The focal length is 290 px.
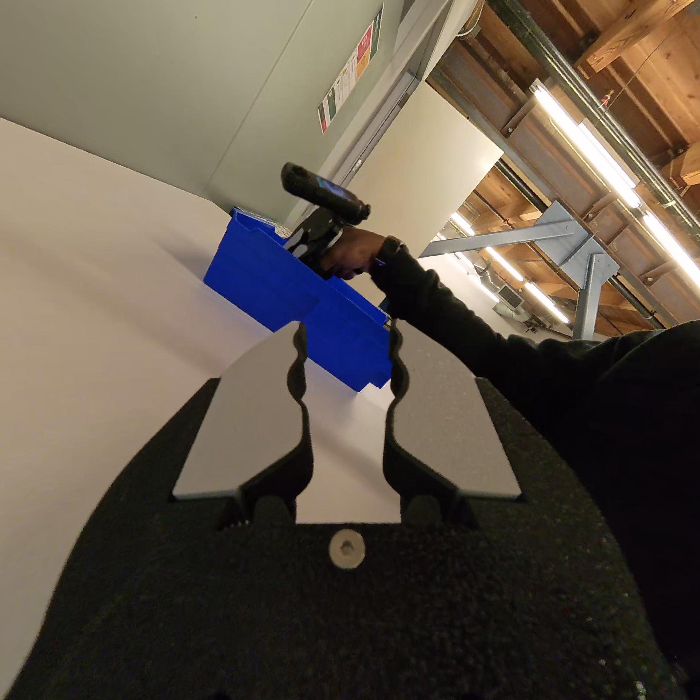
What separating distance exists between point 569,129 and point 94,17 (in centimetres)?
259.2

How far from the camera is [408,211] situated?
2.68 metres

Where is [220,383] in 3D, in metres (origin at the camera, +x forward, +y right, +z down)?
(0.093, -0.041, 0.011)

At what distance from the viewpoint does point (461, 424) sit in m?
0.08

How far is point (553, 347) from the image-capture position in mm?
466

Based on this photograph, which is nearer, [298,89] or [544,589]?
[544,589]

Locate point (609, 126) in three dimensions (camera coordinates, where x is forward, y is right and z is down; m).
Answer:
(2.241, 1.982, -1.704)

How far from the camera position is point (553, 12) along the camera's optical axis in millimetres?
2427

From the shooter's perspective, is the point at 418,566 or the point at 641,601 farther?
the point at 641,601

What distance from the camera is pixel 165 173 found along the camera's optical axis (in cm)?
69.9

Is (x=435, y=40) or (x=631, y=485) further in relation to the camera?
(x=435, y=40)

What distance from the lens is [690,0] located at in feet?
5.26

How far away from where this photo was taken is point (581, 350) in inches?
17.76

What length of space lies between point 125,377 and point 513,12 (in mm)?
3391

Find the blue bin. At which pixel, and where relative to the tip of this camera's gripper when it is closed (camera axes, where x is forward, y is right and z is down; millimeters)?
[288, 299], offset (237, -80, -56)

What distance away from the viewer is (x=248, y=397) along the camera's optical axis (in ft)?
0.28

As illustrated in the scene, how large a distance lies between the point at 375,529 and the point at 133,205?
568 mm

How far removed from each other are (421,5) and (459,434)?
245.1 centimetres
